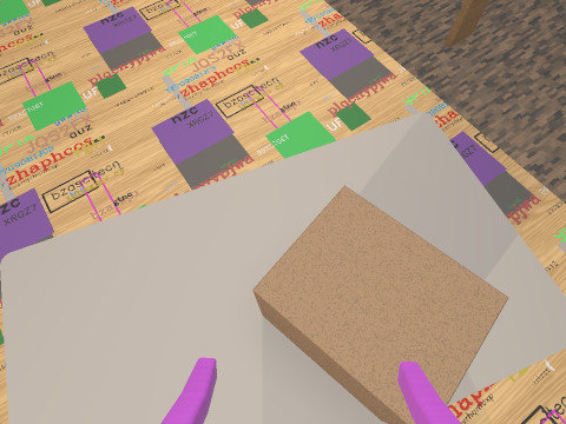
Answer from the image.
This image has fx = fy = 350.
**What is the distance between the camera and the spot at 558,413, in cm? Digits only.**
26

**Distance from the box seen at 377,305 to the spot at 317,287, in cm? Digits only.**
4

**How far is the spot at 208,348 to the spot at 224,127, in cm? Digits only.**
22

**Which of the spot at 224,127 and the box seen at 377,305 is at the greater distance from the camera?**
spot at 224,127

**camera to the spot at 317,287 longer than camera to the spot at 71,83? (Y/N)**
N

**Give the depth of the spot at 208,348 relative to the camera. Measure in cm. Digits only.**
28

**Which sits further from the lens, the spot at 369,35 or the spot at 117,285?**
spot at 369,35

